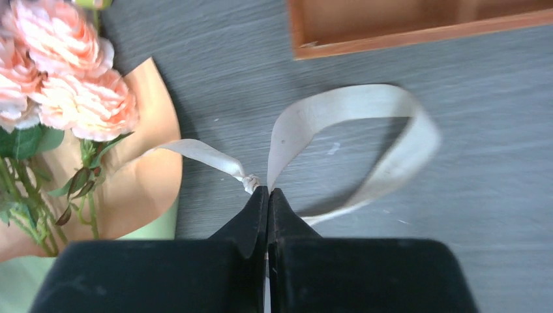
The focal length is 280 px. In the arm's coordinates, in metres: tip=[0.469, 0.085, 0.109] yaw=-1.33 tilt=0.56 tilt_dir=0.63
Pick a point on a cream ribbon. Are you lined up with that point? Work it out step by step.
Cream ribbon: pixel (365, 101)
Where the gripper would land: (294, 145)
Gap right in the picture ≈ 0.052 m
Gap up in the picture ≈ 0.038 m
Picture right, in the arm's axes = (cos(yaw), sin(yaw)) = (cos(-1.33), sin(-1.33)) = (0.238, -0.971)
Picture up, in the arm's axes = (-sin(yaw), cos(yaw)) = (0.971, 0.238)
Move = gap right * picture right + gap up * picture up = 0.052 * (0.238, -0.971) + 0.038 * (0.971, 0.238) = (0.049, -0.041) m
New position = tip + move = (0.469, 0.085) + (0.049, -0.041) = (0.518, 0.044) m
Length of the move = sqrt(0.049^2 + (-0.041)^2) = 0.064 m
Lined up (within 0.02 m)? 0.064 >= 0.02, so no
